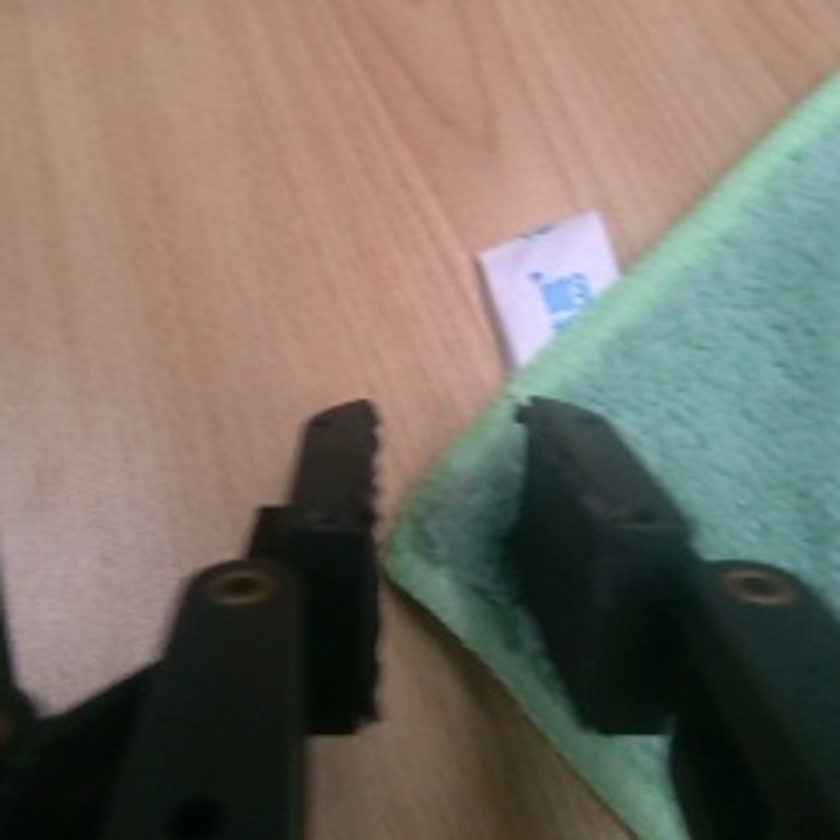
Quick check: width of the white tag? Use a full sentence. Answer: The white tag is approximately 2.2 cm in width.
